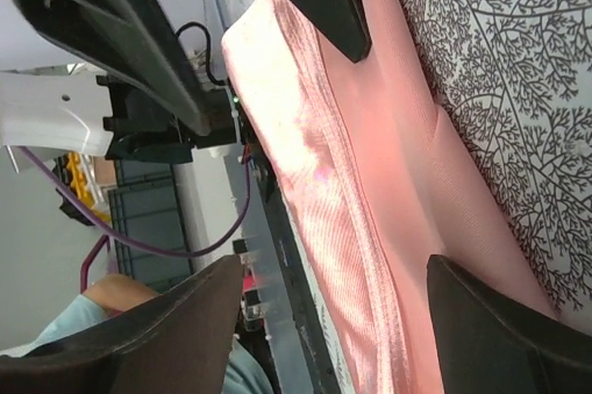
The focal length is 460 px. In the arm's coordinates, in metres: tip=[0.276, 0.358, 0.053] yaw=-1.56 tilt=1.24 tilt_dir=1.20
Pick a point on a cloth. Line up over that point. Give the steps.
Cloth: at (385, 190)
Going straight down, the gripper lands at: (419, 245)
Gap right in the picture: about -0.026 m
Gap up in the picture: about 0.009 m
Picture right, in the arm's axes = (cos(yaw), sin(yaw)) = (cos(-1.56), sin(-1.56)) = (0.011, -1.000)
Picture up, in the arm's axes = (-sin(yaw), cos(yaw)) = (1.000, 0.011)
Move = gap right * picture right + gap up * picture up = -0.026 * (0.011, -1.000) + 0.009 * (1.000, 0.011) = (0.009, 0.026) m
New position = tip + move = (0.276, 0.358) + (0.009, 0.026) = (0.285, 0.384) m
Distance to move = sqrt(0.009^2 + 0.026^2) = 0.028 m
Already lined up (within 0.02 m)? 0.028 >= 0.02, so no
